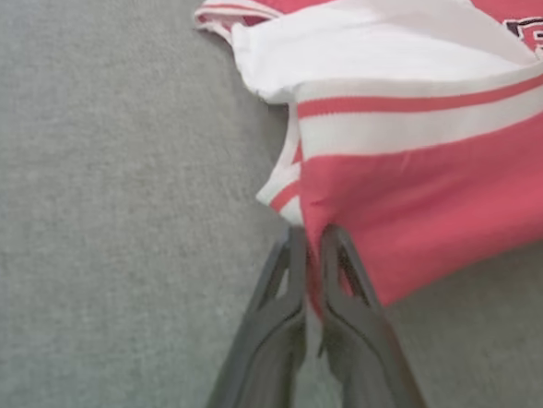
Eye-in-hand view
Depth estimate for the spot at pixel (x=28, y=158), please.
About 16.0 cm from the camera.
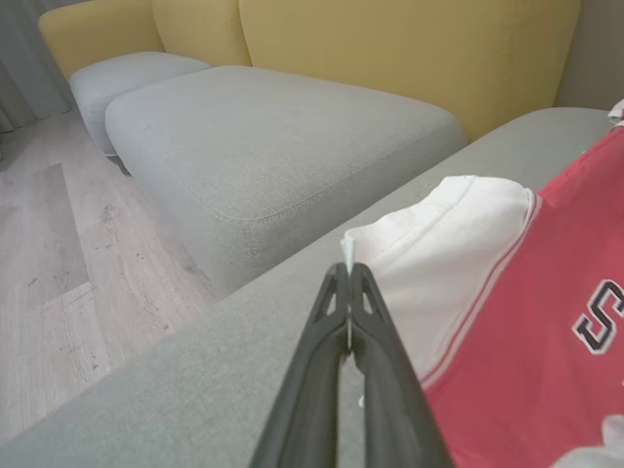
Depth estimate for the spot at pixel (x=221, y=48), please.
About 152.4 cm from the camera.
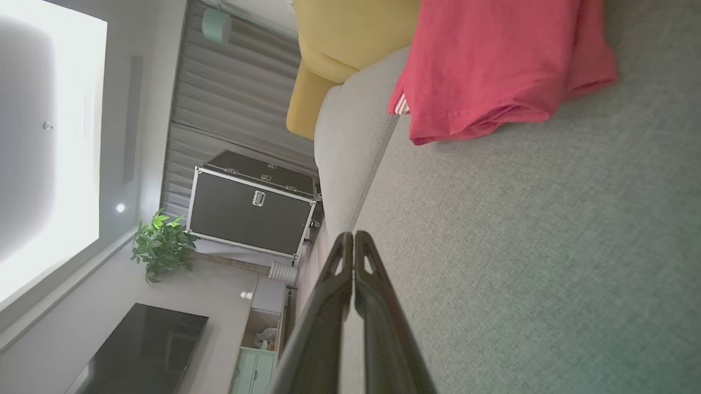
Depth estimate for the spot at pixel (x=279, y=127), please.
About 350.2 cm from the camera.
